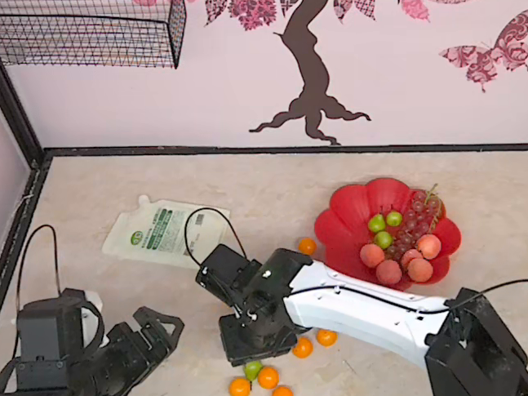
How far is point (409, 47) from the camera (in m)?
1.103
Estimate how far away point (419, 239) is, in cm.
104.3
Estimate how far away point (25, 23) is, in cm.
122.1
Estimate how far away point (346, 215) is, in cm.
110.5
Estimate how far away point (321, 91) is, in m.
1.179
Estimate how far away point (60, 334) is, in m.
0.596
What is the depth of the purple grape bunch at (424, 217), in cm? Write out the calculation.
Opposite edges: (414, 249), (433, 185)
Actual size ≈ 12.5 cm
Size in pixels = √((433 − 414)² + (249 − 185)²) = 67 px
Focal length ≈ 590 px
Distance from the camera = focal length × actual size ÷ size in pixels = 590 × 12.5 ÷ 67 = 110.1 cm
